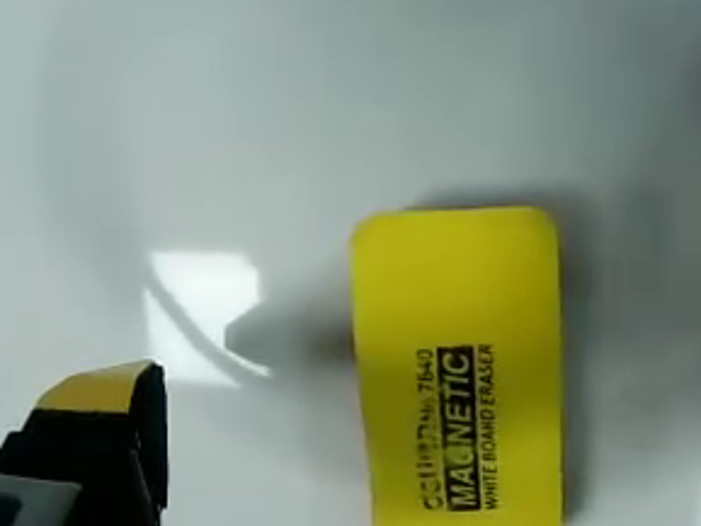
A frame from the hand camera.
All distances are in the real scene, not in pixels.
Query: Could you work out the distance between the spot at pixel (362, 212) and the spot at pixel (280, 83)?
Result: 4.6 centimetres
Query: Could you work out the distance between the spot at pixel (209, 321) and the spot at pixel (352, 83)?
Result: 8.4 centimetres
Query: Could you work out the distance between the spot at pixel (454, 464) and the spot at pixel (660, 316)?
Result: 7.5 centimetres
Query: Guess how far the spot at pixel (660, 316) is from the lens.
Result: 13.2 centimetres
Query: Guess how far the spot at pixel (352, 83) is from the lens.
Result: 14.3 centimetres
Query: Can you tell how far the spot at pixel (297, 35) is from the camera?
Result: 14.5 centimetres
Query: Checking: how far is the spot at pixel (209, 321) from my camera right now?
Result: 15.6 centimetres
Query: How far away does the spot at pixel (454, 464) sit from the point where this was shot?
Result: 11.9 centimetres
